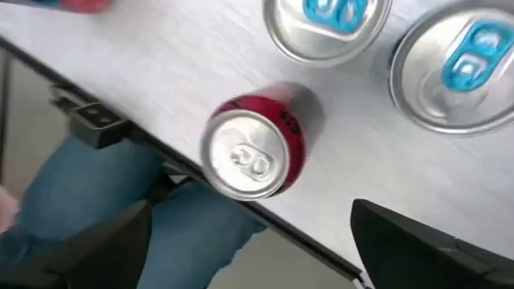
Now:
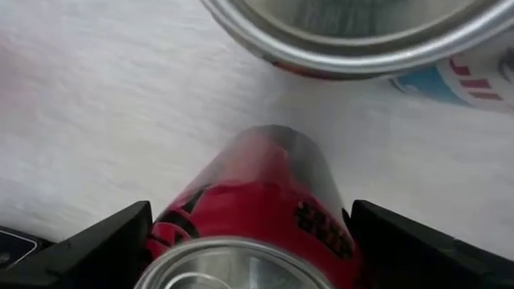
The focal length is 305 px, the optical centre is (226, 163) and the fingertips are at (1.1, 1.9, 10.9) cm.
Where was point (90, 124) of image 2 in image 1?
[182, 51]
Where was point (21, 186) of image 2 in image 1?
[122, 78]
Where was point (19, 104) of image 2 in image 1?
[141, 24]
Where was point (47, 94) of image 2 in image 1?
[161, 23]
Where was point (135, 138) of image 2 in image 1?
[209, 68]
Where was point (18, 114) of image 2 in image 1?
[137, 31]
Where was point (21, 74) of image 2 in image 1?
[149, 5]
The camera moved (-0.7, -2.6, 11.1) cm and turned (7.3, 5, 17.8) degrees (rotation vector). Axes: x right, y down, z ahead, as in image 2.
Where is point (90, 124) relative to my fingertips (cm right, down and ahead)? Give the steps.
Match in image 1: (182, 51)
Lens distortion: small
Corrected for the turn = (182, 51) rotated by (-7.3, -5, -17.8) degrees = (131, 113)
Shift in x = 131 - 90 = 41 px
Pixels from centre = 131 - 226 = -95 px
Depth = (focal length · move right - pixels from centre · move ahead) / shift = (305 · (-0.7) - (-95) · 11.1) / 41 = (-213.5 - (-1054.5)) / 41 = 841 / 41 = 20.5 cm
Right of the camera = (x - centre x) · depth / focal length = (90 - 226) · 20.5 / 305 = -9.1 cm
Down from the camera = (y - centre y) · depth / focal length = (124 - 163) · 20.5 / 305 = -2.6 cm
From the fingertips = (right, down, depth) - fingertips = (-9.1, -2.6, 20.5) - (1.1, 1.9, 10.9) = (-10.2, -4.5, 9.6) cm
Would closing now pinch that exact spot? no
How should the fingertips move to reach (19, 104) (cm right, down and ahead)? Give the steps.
Match in image 1: (141, 24)
Lens distortion: small
Corrected for the turn = (141, 24) rotated by (-7.3, -5, -17.8) degrees = (84, 100)
Shift in x = 84 - 19 = 65 px
Pixels from centre = 84 - 226 = -142 px
Depth = (focal length · move right - pixels from centre · move ahead) / shift = (305 · (-0.7) - (-142) · 11.1) / 65 = (-213.5 - (-1576.2)) / 65 = 1362.7 / 65 = 21.0 cm
Right of the camera ≈ -14.5 cm
Down from the camera ≈ -4.1 cm
From the fingertips = (right, down, depth) - fingertips = (-14.5, -4.1, 21.0) - (1.1, 1.9, 10.9) = (-15.6, -6.0, 10.1) cm
Would closing now pinch that exact spot? no
